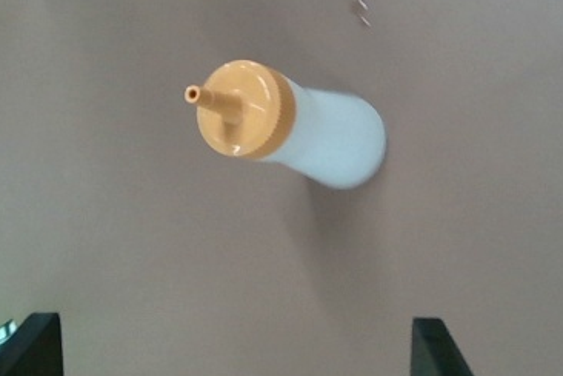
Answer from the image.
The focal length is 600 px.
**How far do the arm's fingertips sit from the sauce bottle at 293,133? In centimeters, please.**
Roughly 17.1 cm.

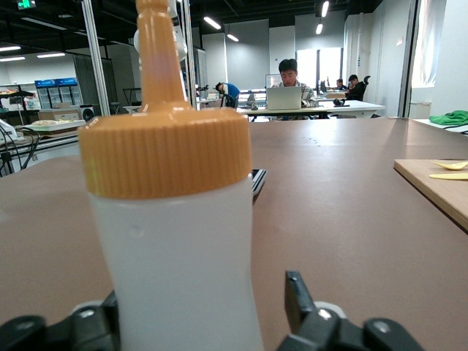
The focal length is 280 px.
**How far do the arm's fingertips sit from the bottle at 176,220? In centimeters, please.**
Roughly 9.5 cm.

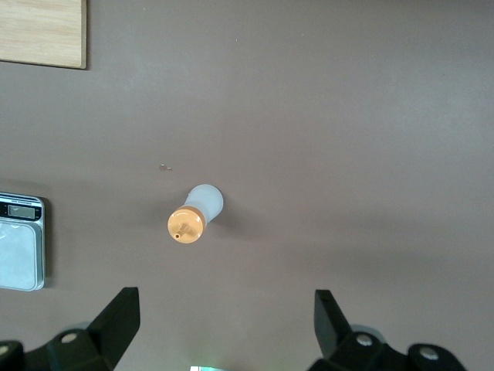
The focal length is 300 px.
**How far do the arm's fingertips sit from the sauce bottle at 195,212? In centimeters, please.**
Roughly 28.2 cm.

